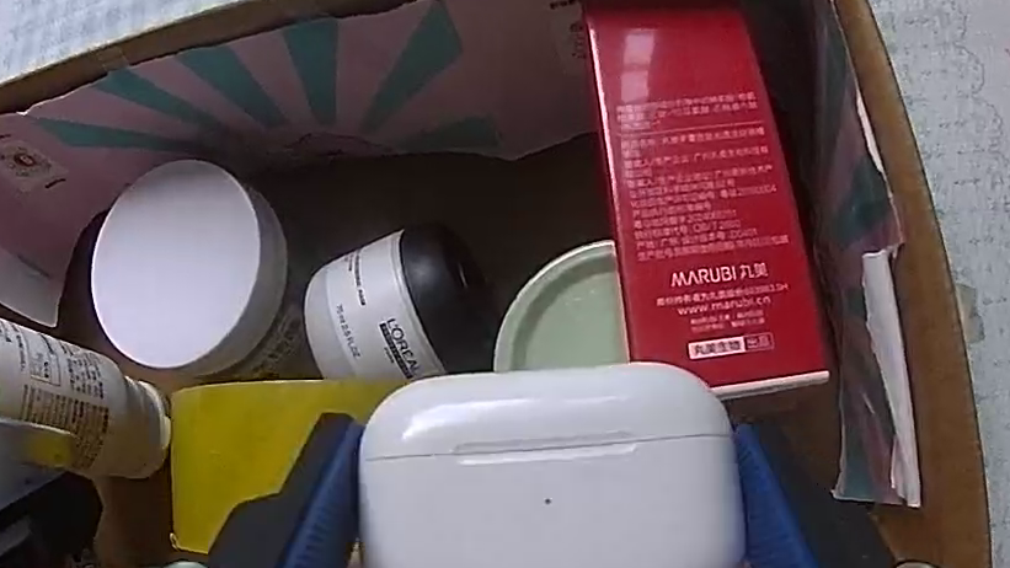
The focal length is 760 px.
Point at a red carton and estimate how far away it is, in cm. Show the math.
Pixel: (716, 274)
Edge pixels: (609, 203), (788, 179)
Size in pixels = sqrt((788 - 609)^2 + (203 - 179)^2) = 181 px
Real size ≈ 4.1 cm
Distance = focal length * real size / size in pixels = 760 * 4.1 / 181 = 17.2 cm
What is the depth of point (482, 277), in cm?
24.5
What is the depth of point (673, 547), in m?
0.108
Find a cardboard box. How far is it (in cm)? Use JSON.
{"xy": [552, 186], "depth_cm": 25.5}
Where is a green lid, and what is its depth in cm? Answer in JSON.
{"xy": [566, 320], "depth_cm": 20.7}
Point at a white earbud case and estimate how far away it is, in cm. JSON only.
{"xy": [559, 508], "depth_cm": 10.8}
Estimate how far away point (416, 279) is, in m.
0.209
